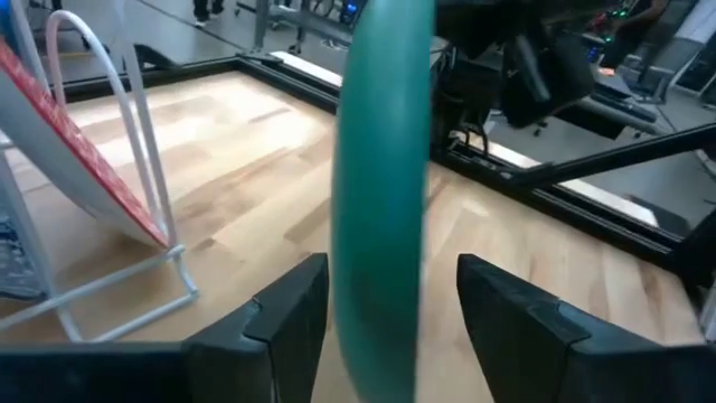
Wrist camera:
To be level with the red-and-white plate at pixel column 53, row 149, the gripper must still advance 0.055 m.
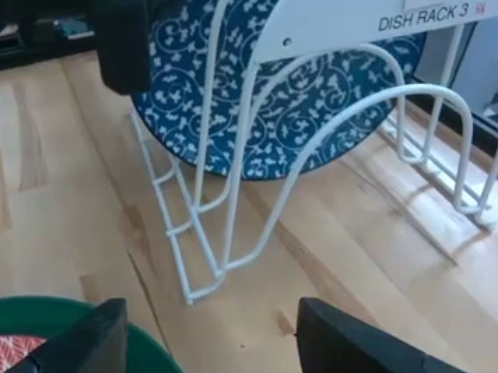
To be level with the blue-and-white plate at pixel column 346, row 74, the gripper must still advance 0.285 m.
